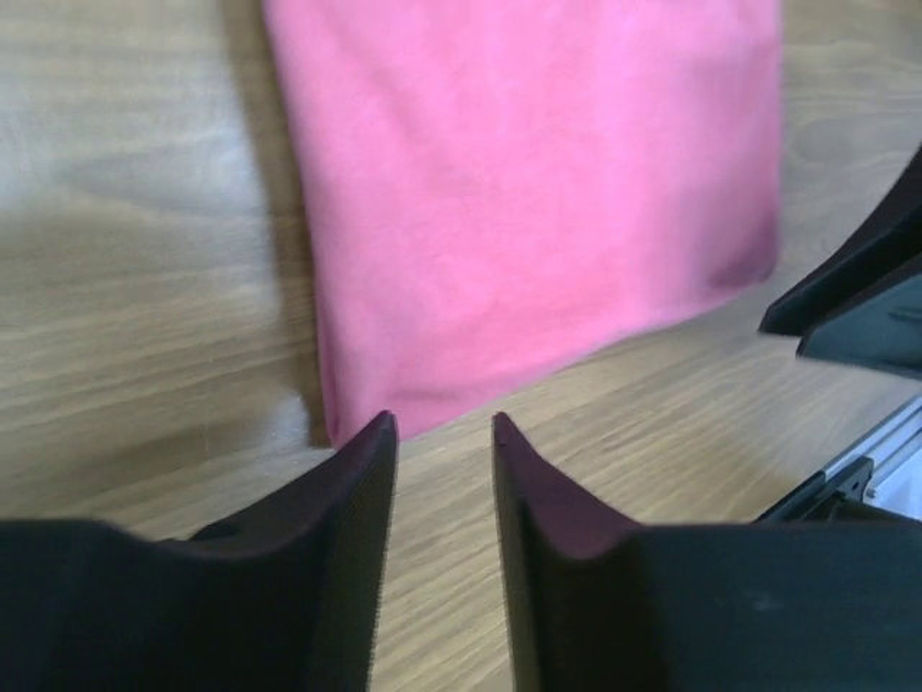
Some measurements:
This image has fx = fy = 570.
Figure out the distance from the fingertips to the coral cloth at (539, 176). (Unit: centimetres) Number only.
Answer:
11.1
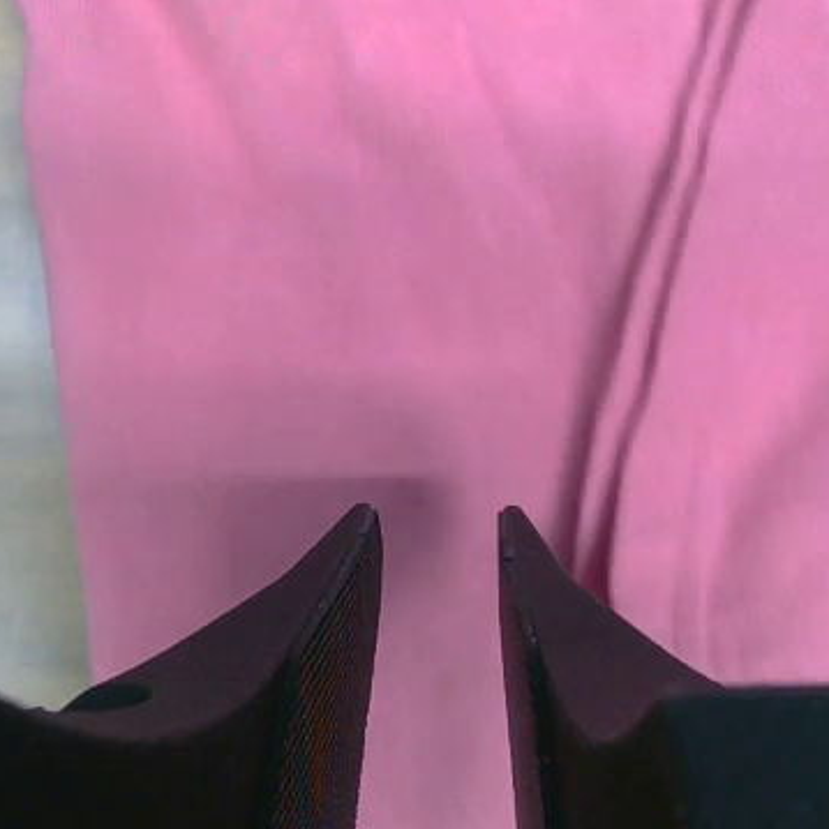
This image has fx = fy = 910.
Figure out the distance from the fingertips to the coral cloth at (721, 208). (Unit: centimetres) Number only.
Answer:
8.7
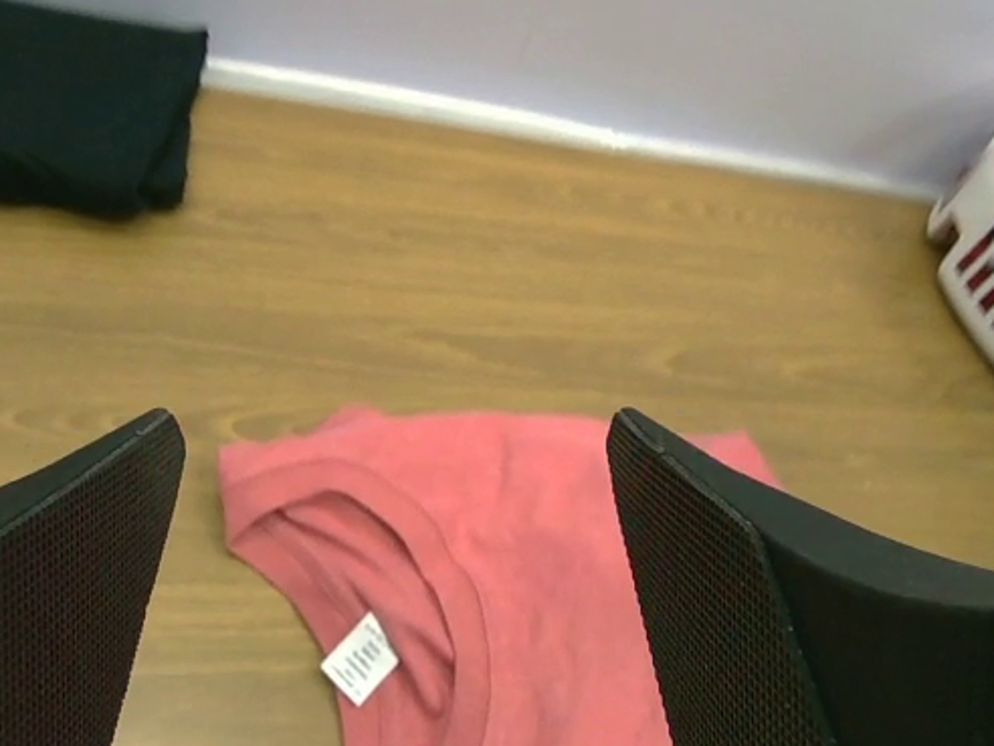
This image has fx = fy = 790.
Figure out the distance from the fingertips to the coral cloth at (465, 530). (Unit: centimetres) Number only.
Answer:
30.0
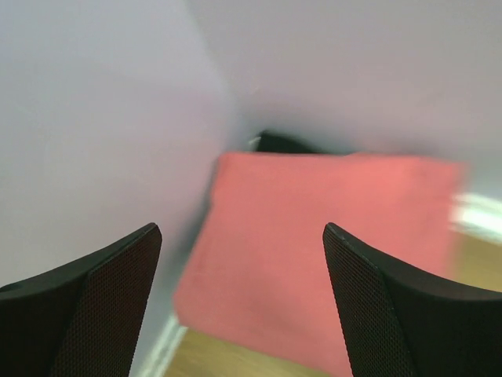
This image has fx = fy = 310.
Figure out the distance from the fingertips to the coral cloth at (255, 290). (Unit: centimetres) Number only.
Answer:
16.8
